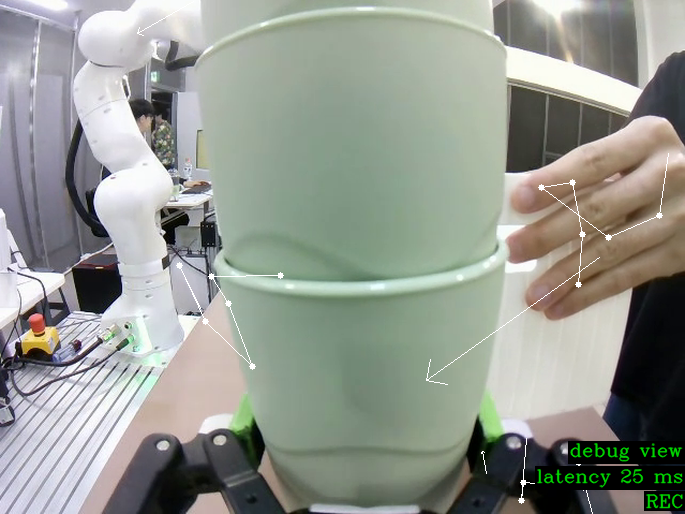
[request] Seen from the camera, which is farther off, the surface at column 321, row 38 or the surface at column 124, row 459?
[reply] The surface at column 124, row 459.
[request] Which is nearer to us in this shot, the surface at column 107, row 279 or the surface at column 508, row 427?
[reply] The surface at column 508, row 427.
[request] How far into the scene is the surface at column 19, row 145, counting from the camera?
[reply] 2410 millimetres.
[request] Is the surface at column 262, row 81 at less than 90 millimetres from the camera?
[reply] Yes.
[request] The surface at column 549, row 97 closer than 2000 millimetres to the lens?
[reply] No.
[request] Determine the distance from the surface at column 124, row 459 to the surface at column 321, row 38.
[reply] 445 millimetres.
